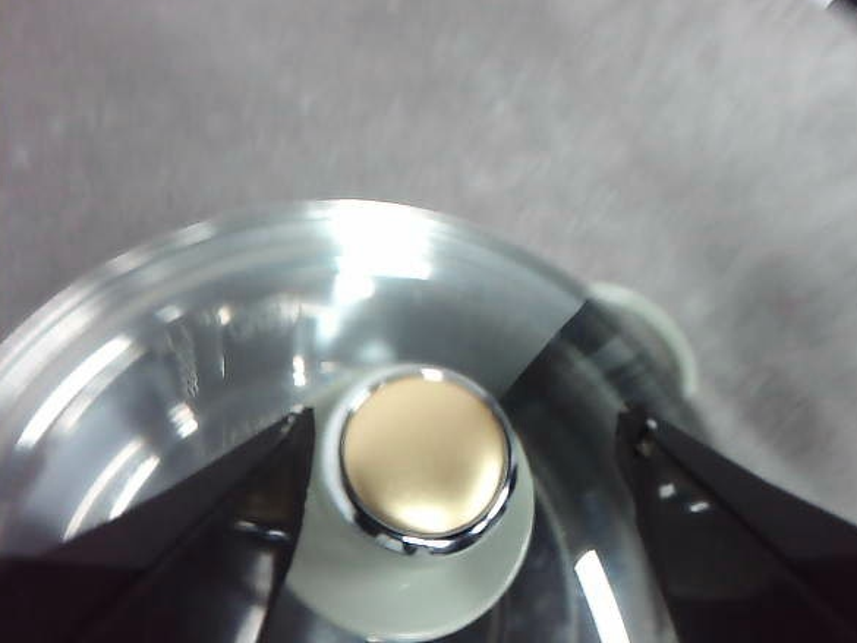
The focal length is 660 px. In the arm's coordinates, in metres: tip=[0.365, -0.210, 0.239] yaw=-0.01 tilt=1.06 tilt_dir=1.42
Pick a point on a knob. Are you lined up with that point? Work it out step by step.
Knob: at (425, 456)
Where the gripper would land if lowered vertically: (439, 483)
Error right in the picture ≈ -0.003 m
Error up in the picture ≈ 0.007 m
Picture right, in the arm's axes = (cos(yaw), sin(yaw)) = (cos(-0.01), sin(-0.01)) = (1.000, -0.010)
Picture up, in the arm's axes = (-sin(yaw), cos(yaw)) = (0.010, 1.000)
Move = error right * picture right + error up * picture up = -0.003 * (1.000, -0.010) + 0.007 * (0.010, 1.000) = (-0.003, 0.007) m
New position = tip + move = (0.365, -0.210) + (-0.003, 0.007) = (0.362, -0.203) m
Distance to move = sqrt((-0.003)^2 + 0.007^2) = 0.008 m
Lined up (within 0.02 m)? 0.008 < 0.02, so yes
